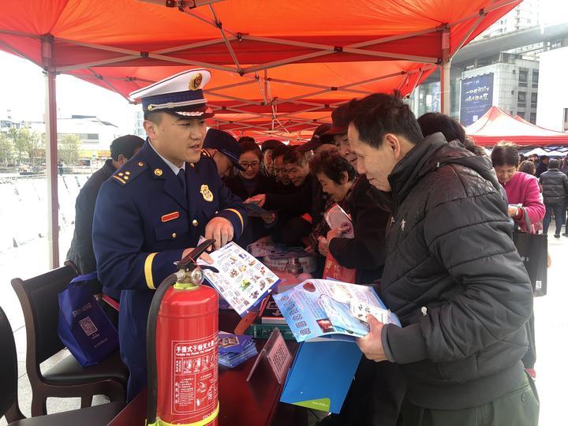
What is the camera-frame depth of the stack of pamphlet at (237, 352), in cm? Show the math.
Opposite edges: (217, 351), (257, 352)
True span parallel to the image plane: about 15.3 cm
Span in pixels = sqrt((257 - 217)^2 + (352 - 351)^2) = 40 px
Focal length: about 410 px
Depth = focal length * true span / span in pixels = 410 * 15.3 / 40 = 156.8 cm
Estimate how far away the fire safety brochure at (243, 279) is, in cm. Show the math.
Opposite edges: (212, 251), (260, 301)
True span parallel to the image plane: about 20.7 cm
Span in pixels = sqrt((260 - 212)^2 + (301 - 251)^2) = 69 px
Depth = focal length * true span / span in pixels = 410 * 20.7 / 69 = 123.0 cm
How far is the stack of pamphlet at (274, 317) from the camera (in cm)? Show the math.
Opposite edges: (246, 333), (292, 333)
True span parallel to the image plane: about 20.1 cm
Span in pixels = 292 - 246 = 46 px
Depth = focal length * true span / span in pixels = 410 * 20.1 / 46 = 179.2 cm
